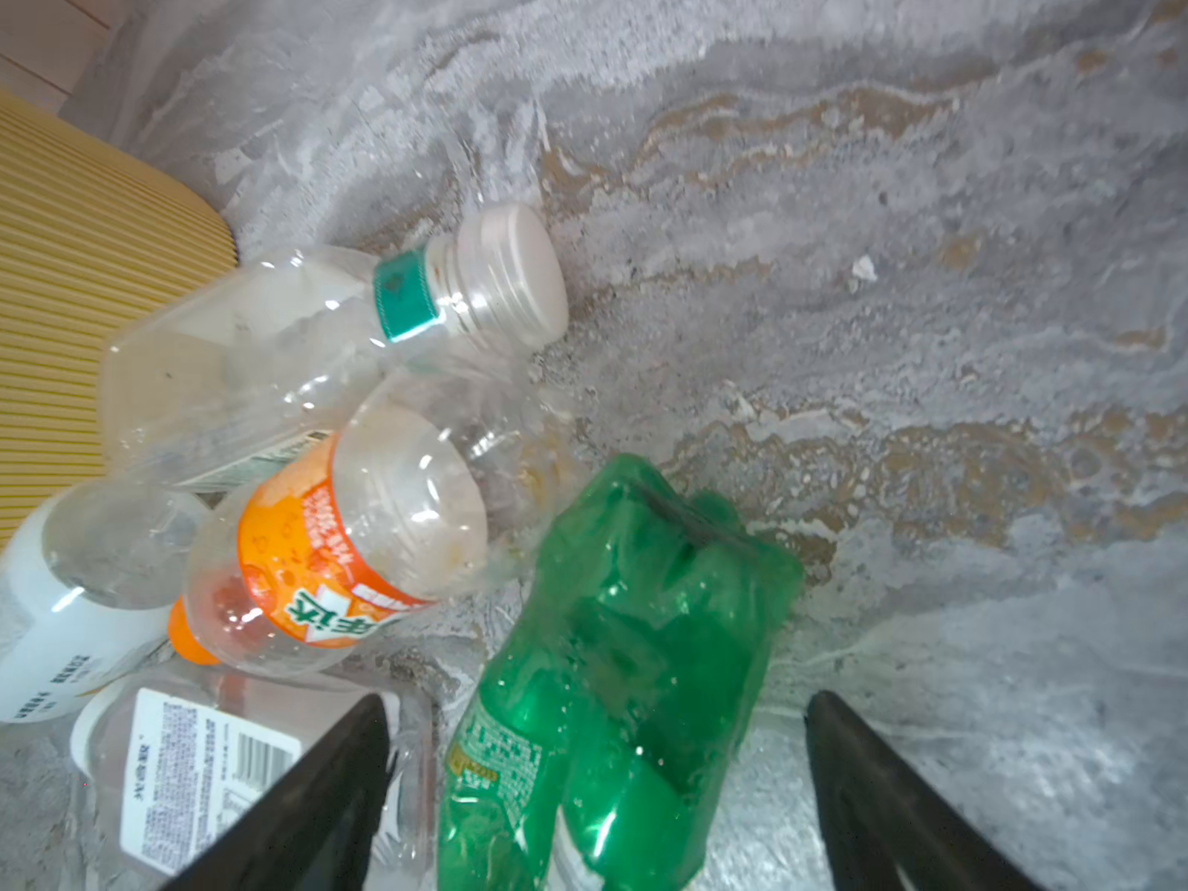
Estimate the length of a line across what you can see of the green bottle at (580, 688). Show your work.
Actual size ≈ 6.4 cm
Opposite edges: (494, 657), (736, 745)
Apparent size = √((736 - 494)² + (745 - 657)²) = 258 px
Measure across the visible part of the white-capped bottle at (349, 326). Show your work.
Actual size ≈ 17.0 cm
Opposite edges: (104, 442), (546, 234)
Apparent size = √((546 - 104)² + (442 - 234)²) = 488 px
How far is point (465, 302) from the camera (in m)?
0.142
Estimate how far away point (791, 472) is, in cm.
13.6
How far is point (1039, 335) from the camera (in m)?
0.116
